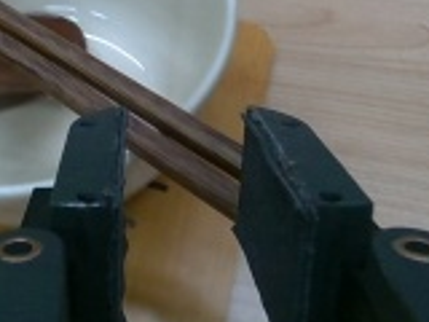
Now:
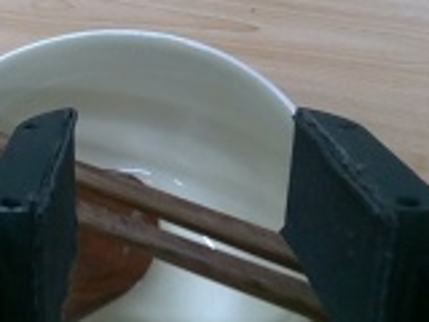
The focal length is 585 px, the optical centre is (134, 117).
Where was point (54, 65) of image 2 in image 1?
out of view
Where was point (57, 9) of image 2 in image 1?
out of view
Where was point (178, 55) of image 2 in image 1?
out of view
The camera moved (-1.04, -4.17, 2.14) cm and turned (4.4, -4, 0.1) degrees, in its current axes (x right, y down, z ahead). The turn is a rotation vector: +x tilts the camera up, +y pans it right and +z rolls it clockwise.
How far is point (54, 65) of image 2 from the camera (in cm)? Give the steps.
Same point in image 1: out of view, so can't triangulate
Estimated depth ≈ 18.3 cm
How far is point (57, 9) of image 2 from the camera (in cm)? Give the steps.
Same point in image 1: out of view, so can't triangulate
Estimated depth ≈ 29.2 cm
